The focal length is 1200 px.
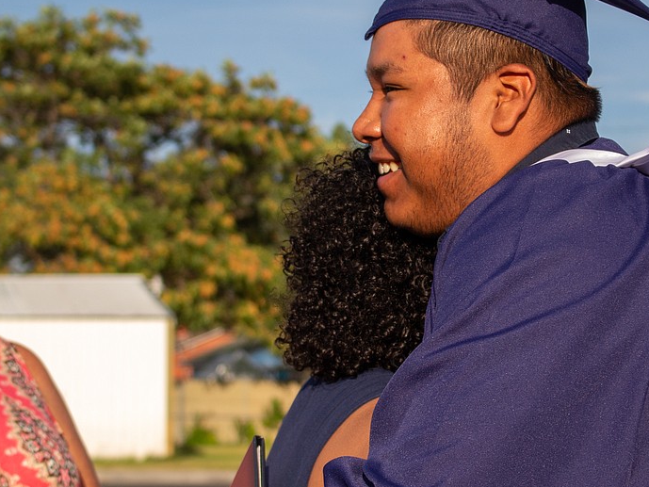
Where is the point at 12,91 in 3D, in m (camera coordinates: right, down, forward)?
(-6.66, -3.24, 26.06)

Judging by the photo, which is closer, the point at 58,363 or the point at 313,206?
the point at 313,206

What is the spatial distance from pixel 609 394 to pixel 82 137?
26.0 meters

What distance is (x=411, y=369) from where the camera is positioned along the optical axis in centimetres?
156

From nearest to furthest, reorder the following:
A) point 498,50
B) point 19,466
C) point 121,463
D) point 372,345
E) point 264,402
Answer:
point 498,50
point 372,345
point 19,466
point 121,463
point 264,402

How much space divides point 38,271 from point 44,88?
4.08 m

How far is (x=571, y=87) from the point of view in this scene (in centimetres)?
183

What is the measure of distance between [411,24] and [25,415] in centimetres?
168

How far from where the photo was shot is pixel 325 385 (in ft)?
7.81

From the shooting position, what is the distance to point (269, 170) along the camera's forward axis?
87.9ft

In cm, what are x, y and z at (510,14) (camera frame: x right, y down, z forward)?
(28, -35, 181)

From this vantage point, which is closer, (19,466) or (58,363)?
(19,466)

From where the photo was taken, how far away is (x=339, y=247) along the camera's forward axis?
7.85 ft

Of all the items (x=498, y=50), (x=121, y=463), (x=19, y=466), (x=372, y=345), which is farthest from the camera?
(x=121, y=463)

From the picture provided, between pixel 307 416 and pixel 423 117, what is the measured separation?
732 millimetres

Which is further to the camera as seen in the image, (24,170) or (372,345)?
(24,170)

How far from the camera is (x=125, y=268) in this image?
25.4 meters

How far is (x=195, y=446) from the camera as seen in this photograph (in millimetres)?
22742

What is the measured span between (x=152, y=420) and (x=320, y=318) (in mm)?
18689

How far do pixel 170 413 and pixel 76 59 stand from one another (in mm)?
9097

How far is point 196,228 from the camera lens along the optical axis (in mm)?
25861

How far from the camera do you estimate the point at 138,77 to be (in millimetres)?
26669

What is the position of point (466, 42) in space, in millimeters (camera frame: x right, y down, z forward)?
(215, -304, 1813)
